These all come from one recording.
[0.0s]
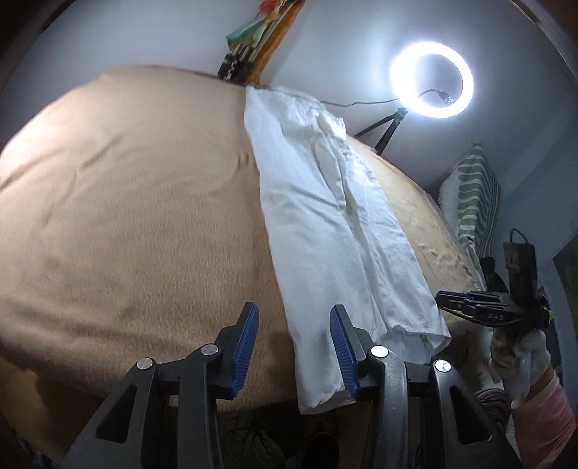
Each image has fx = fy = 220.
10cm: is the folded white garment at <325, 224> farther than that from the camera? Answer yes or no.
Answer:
Yes.
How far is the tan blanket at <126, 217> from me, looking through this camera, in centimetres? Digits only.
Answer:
12.6
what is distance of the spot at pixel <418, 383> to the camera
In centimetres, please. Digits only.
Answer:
6.0
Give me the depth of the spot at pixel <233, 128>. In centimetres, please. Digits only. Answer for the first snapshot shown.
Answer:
26.9
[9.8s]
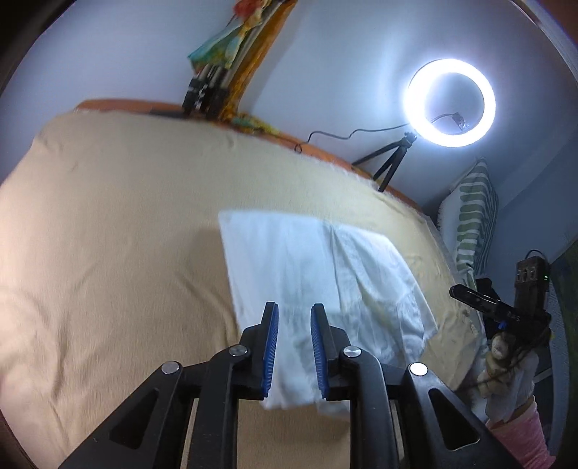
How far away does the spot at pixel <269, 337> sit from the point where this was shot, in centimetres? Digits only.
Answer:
8.6
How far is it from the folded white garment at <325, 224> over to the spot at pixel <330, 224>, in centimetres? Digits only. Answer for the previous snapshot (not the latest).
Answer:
0.8
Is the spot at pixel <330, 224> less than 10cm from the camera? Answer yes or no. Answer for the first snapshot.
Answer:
No.
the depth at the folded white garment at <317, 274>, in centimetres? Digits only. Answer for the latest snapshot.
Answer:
22.9
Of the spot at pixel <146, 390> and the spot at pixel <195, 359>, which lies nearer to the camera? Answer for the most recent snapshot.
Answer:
spot at pixel <146, 390>
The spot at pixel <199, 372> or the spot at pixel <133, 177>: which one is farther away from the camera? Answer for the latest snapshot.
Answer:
spot at pixel <133, 177>
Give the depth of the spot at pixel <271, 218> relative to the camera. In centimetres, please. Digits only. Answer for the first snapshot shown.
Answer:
17.9
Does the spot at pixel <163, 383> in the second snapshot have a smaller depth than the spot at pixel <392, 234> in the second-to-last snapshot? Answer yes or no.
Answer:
Yes.
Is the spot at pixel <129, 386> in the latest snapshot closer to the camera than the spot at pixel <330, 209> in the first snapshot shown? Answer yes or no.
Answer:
Yes.
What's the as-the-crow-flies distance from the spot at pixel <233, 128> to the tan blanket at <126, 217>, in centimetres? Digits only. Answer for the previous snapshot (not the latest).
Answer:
20.7
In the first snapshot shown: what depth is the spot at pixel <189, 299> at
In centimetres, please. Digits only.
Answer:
12.3
